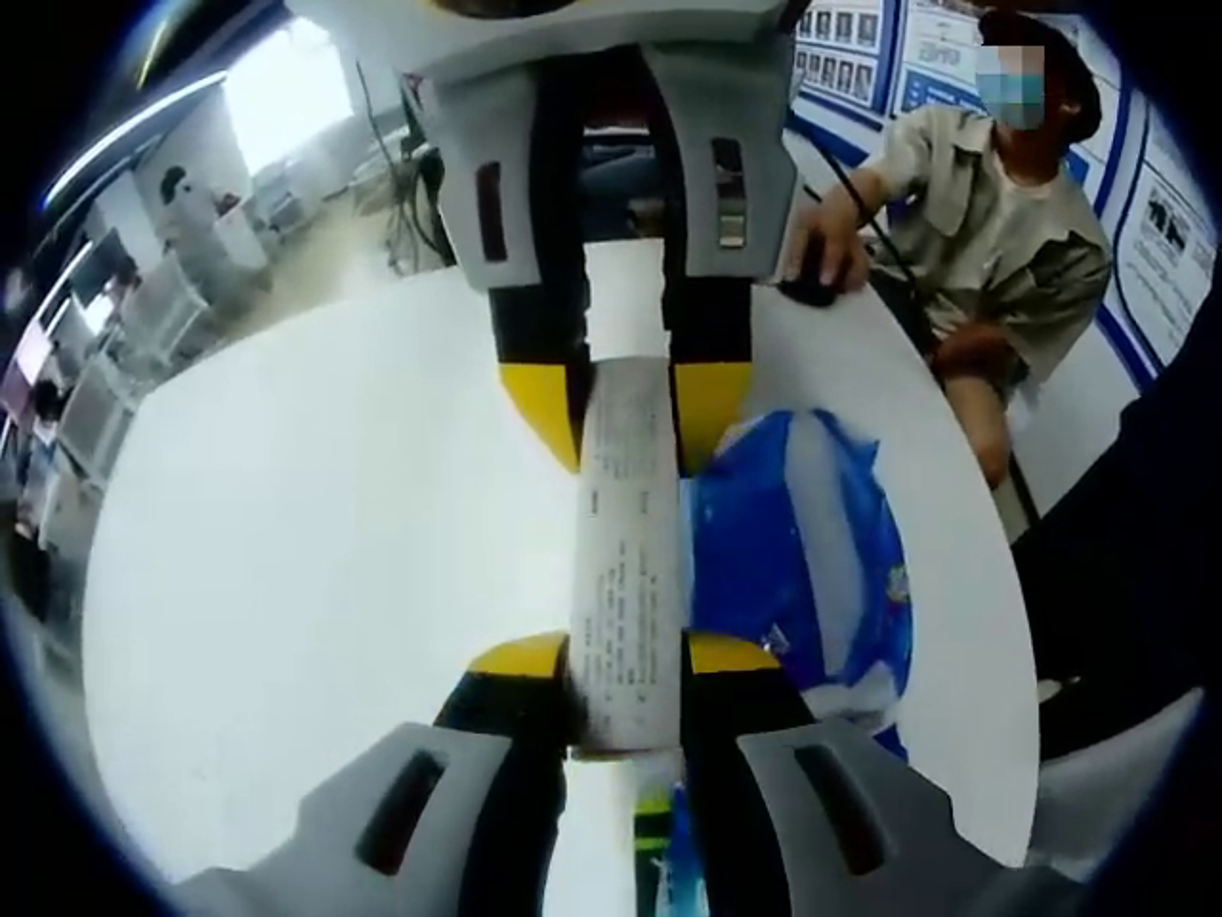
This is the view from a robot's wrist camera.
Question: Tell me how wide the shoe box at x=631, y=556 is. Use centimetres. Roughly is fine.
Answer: 3

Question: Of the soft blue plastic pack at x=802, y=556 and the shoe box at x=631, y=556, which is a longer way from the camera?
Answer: soft blue plastic pack

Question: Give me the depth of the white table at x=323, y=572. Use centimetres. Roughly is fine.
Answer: 18

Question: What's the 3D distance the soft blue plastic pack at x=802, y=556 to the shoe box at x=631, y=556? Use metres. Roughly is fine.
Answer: 0.07

